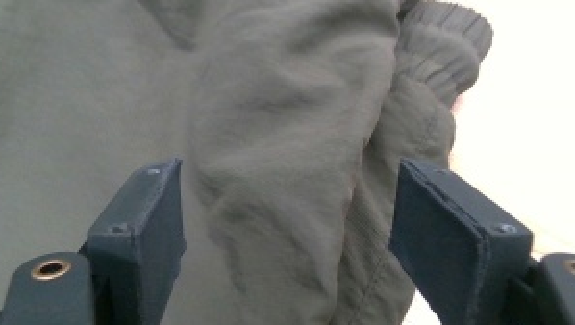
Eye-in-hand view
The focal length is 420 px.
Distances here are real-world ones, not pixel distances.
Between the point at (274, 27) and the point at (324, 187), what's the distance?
5.5 cm
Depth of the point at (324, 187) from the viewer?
11.1 cm
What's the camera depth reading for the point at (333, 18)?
13.2 cm
